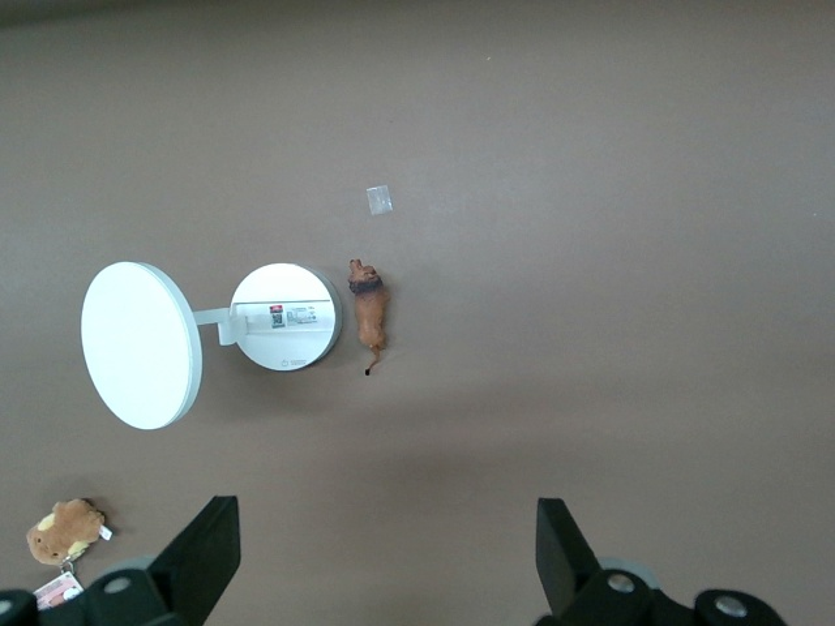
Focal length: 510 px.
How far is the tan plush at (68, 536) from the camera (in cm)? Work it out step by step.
Physical span ≈ 5.7 cm
Edges: (48, 516), (83, 551)
Span in pixels = √((83 - 48)² + (551 - 516)²) = 49 px
Distance from the camera = focal length · physical span / span in pixels = 510 · 5.7 / 49 = 59.3 cm
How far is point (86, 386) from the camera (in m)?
0.602
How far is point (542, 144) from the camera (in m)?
0.550
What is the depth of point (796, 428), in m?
0.555
